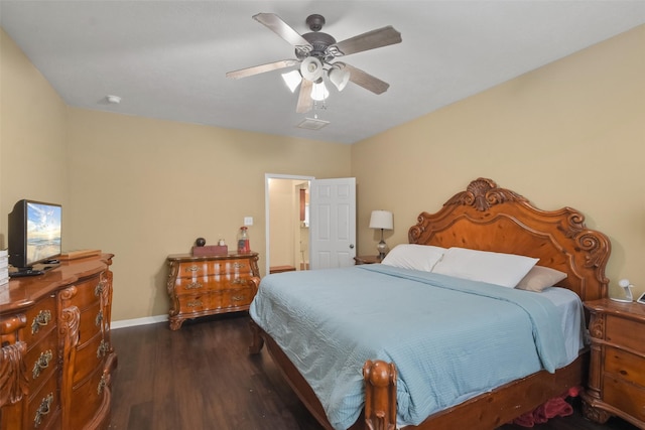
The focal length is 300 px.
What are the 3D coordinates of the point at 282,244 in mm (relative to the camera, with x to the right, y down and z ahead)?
(-944, 693, 7039)

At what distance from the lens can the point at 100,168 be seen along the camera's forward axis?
11.8ft

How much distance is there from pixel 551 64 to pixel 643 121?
84 centimetres

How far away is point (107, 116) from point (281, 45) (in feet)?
8.77

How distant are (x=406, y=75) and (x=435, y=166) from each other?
133 cm

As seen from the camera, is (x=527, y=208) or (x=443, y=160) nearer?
(x=527, y=208)

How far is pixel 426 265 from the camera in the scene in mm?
3100

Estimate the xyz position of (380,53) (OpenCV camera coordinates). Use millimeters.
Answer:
(461, -1282, 2361)

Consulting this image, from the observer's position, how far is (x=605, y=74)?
2252 mm

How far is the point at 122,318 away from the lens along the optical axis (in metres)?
3.67

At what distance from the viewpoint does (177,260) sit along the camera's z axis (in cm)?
359

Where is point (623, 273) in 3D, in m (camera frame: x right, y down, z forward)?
(2.20, 0.43, 2.17)

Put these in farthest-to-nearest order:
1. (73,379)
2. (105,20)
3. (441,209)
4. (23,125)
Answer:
(441,209) → (23,125) → (105,20) → (73,379)

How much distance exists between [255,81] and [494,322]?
8.84 ft

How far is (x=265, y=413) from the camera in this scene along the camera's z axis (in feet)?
6.66

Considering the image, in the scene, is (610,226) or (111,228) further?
(111,228)

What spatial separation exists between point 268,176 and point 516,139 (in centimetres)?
320

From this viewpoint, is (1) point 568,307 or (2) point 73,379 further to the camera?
(1) point 568,307

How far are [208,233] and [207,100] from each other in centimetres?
180

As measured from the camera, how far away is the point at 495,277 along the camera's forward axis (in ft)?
7.95

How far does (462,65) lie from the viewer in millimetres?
2564

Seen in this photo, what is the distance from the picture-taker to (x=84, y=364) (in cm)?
173

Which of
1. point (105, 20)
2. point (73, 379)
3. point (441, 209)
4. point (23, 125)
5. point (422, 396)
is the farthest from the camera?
point (441, 209)
